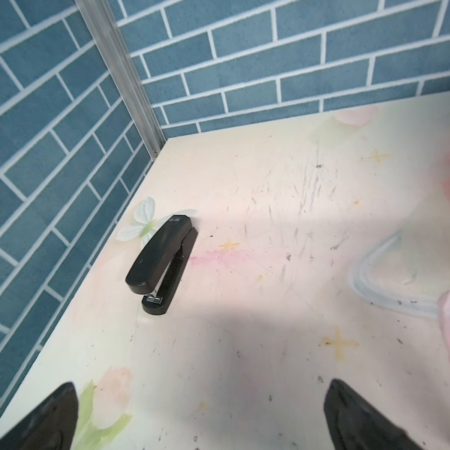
How far would my fingertips travel in a straight line to get to the black stapler at (158, 267)? Answer in inches. -> The black stapler at (158, 267) is 6.1 inches away.
